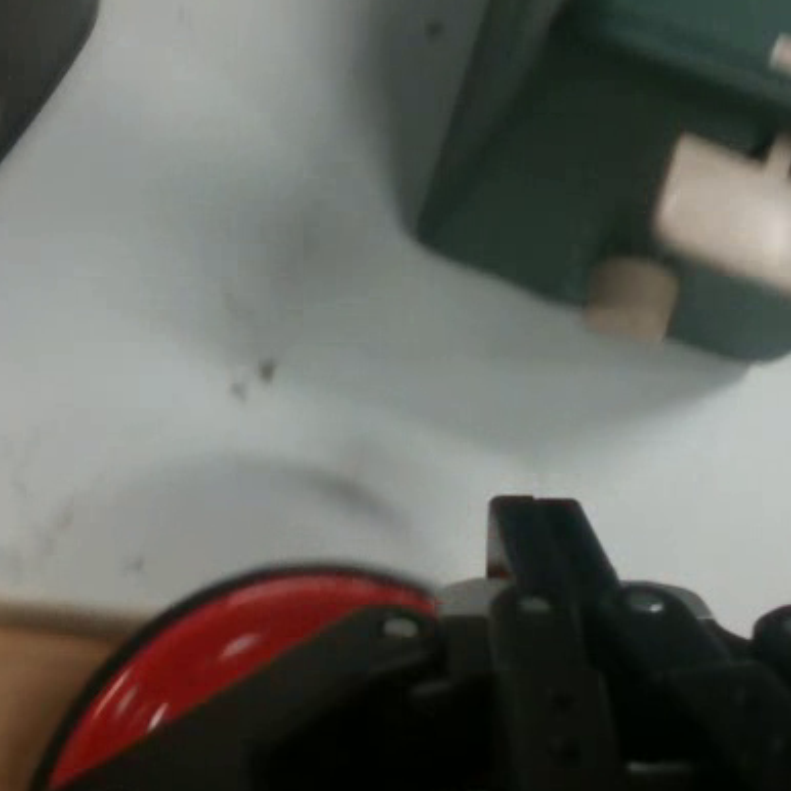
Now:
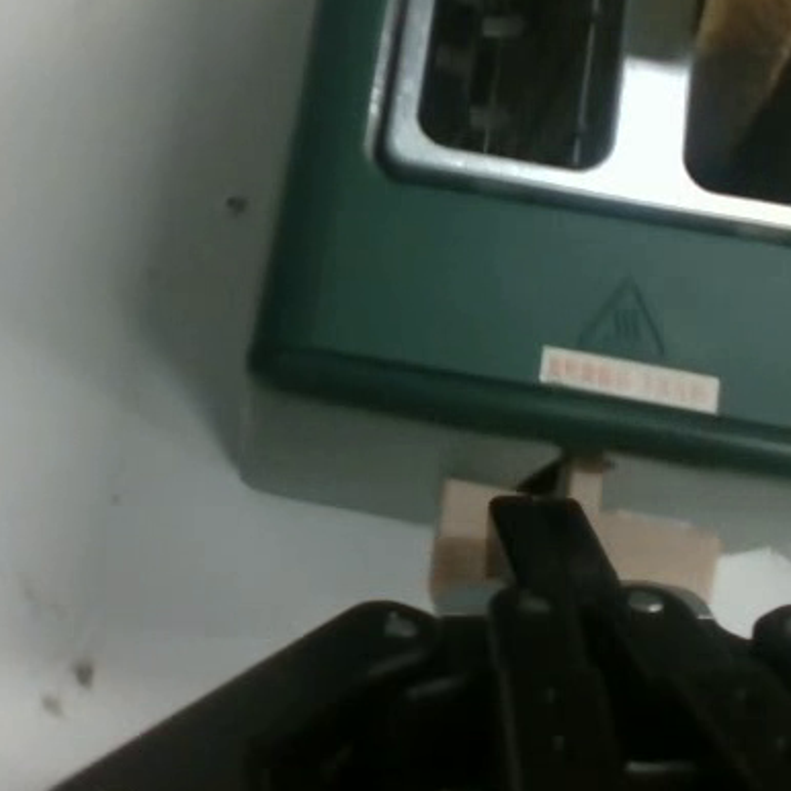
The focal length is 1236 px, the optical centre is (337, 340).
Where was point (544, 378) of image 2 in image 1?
[773, 60]
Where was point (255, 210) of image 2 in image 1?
[447, 36]
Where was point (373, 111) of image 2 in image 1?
out of view
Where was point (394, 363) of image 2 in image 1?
[667, 30]
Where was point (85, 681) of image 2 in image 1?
[267, 377]
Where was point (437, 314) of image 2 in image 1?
[702, 2]
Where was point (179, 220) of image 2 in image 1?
[385, 33]
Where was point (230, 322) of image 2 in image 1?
[417, 120]
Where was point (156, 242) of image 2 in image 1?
[364, 47]
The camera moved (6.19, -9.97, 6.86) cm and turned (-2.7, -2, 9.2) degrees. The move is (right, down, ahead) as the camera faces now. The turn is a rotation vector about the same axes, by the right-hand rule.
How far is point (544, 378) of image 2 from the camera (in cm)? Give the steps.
In image 1: (773, 60)
Lens distortion: small
Corrected for the turn = (773, 60) rotated by (2.7, 2, -9.2) degrees = (771, -77)
Parallax in y = -77 - 378 = -455 px
Pixels from centre = -77 - 340 = -417 px
Depth = (focal length · move down - pixels from centre · move ahead) / parallax = (1236 · (-9.97) - (-417) · 6.86) / (-455) = (-12322.92 - (-2860.62)) / (-455) = -9462.3 / (-455) = 20.8 cm
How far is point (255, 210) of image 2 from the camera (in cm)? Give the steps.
In image 1: (447, 36)
Lens distortion: small
Corrected for the turn = (447, 36) rotated by (2.7, 2, -9.2) degrees = (437, -45)
Parallax in y = -45 - 210 = -255 px
Pixels from centre = -45 - 340 = -385 px
Depth = (focal length · move down - pixels from centre · move ahead) / parallax = (1236 · (-9.97) - (-385) · 6.86) / (-255) = (-12322.92 - (-2641.1)) / (-255) = -9681.82 / (-255) = 38.0 cm
